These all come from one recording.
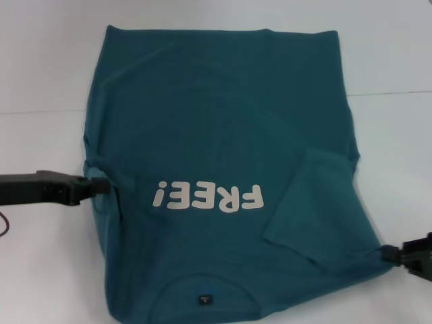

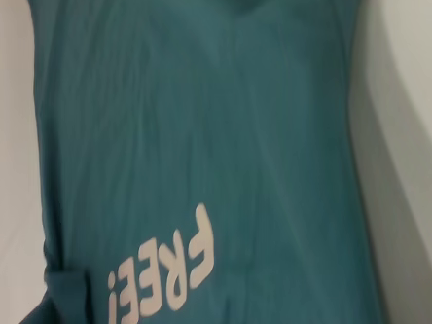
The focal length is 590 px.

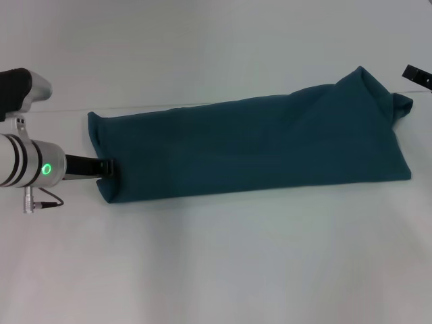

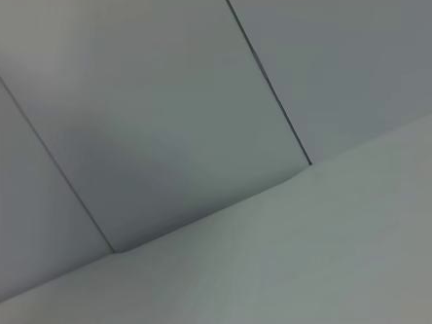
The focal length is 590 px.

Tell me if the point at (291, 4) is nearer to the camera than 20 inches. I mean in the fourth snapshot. no
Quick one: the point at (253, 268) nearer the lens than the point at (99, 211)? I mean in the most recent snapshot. yes
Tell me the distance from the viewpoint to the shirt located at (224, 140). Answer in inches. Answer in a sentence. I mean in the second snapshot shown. Relative to the camera, the shirt located at (224, 140) sits at a depth of 14.5 inches.
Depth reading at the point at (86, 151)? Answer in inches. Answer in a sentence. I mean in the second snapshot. The distance between the lens and the point at (86, 151) is 23.4 inches.
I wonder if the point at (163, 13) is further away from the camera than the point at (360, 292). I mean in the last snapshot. yes
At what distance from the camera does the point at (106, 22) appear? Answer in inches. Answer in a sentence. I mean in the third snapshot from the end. The z-distance from the camera to the point at (106, 22) is 22.7 inches.
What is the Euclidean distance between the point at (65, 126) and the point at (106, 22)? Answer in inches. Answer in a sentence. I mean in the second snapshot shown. In the real scene, the point at (65, 126) and the point at (106, 22) are separated by 5.8 inches, point to point.
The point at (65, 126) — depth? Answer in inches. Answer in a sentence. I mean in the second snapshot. The point at (65, 126) has a depth from the camera of 26.3 inches.
